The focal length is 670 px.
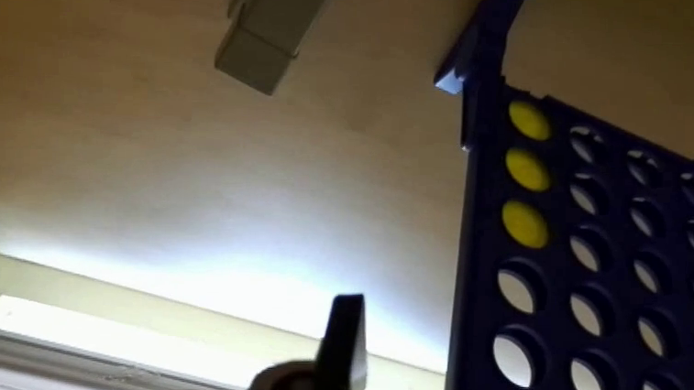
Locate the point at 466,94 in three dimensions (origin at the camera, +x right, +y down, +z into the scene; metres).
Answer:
(0.059, -0.050, 0.332)

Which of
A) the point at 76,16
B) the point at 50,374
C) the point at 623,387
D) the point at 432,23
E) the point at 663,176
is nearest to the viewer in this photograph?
the point at 623,387

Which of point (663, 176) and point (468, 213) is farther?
point (663, 176)

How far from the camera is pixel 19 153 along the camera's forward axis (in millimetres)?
546

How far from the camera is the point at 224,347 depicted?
2.405 feet

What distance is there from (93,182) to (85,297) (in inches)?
8.50

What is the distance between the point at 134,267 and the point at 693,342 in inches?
20.87

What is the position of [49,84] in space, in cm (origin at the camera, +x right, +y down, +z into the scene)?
(-19.3, -7.2, 47.3)

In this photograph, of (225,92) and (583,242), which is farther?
(225,92)

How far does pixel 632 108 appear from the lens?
15.23 inches

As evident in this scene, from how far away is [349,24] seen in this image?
1.255 feet

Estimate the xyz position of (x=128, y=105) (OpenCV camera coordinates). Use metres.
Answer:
(-0.144, -0.059, 0.475)

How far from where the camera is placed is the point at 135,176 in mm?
543

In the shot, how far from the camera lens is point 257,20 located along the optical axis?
326 millimetres

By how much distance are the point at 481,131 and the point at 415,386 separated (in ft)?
1.696

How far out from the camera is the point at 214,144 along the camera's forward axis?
1.609 feet

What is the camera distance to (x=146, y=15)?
1.340 feet

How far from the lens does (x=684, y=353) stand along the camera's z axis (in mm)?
272

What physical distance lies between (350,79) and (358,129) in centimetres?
4.4

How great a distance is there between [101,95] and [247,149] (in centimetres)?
9.9

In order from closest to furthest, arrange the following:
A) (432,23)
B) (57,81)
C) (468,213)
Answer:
(468,213) < (432,23) < (57,81)

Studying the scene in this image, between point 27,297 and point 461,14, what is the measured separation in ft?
1.845

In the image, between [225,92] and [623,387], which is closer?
[623,387]
